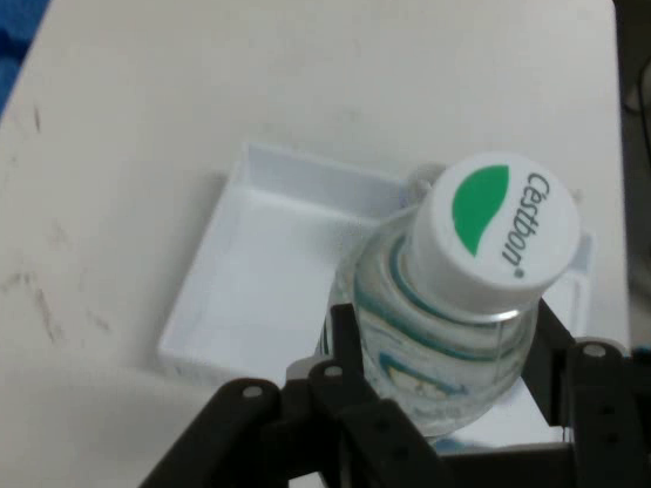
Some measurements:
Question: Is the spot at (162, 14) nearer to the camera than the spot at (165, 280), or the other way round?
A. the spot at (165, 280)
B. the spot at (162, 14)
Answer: A

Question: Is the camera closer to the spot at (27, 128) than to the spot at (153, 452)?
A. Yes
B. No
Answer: B

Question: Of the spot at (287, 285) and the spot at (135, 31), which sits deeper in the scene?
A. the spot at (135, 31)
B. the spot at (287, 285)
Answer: A

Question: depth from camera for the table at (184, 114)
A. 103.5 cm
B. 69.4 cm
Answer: B

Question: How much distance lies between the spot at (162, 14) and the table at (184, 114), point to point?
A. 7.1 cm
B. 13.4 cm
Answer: B

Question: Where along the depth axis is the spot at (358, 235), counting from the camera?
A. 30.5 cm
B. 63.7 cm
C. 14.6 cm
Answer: B

